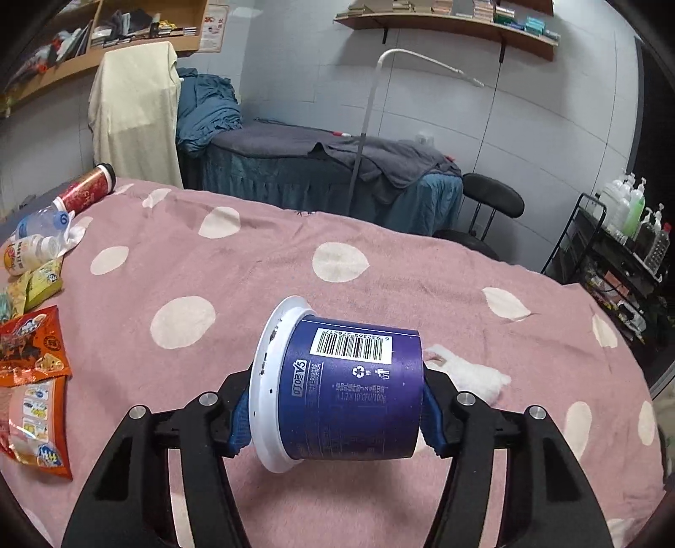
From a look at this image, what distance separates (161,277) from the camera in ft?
0.849

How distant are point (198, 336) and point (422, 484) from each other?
0.710ft

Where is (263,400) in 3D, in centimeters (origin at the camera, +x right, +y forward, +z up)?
(-2.7, 8.2, -4.1)

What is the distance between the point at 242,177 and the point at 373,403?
1225mm

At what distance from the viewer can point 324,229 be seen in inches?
14.12

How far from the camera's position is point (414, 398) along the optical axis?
0.280 ft

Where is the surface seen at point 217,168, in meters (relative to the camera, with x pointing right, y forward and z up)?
(-0.663, 1.210, 0.625)

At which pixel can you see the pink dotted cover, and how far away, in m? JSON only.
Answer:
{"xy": [380, 261], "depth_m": 0.306}

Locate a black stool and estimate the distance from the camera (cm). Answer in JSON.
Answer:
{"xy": [492, 198], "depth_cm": 95.8}

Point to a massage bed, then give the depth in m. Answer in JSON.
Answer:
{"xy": [295, 169], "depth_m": 0.852}

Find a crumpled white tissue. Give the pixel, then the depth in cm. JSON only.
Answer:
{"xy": [477, 375], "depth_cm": 16.0}

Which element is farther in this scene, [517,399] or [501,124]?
[501,124]

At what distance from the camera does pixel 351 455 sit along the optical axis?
0.284 feet

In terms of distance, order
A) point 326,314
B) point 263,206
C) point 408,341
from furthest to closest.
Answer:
point 263,206, point 326,314, point 408,341

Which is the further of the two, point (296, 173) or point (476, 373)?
point (296, 173)

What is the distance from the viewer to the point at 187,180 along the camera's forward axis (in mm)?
1379

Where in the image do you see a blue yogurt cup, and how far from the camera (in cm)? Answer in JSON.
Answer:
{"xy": [350, 388], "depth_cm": 8.7}

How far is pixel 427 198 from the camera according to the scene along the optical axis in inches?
29.36

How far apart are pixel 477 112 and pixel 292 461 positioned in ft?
4.574

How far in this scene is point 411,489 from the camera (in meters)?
0.121

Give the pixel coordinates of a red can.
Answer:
(87, 190)

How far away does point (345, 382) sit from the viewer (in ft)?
0.289

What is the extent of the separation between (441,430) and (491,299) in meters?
0.242
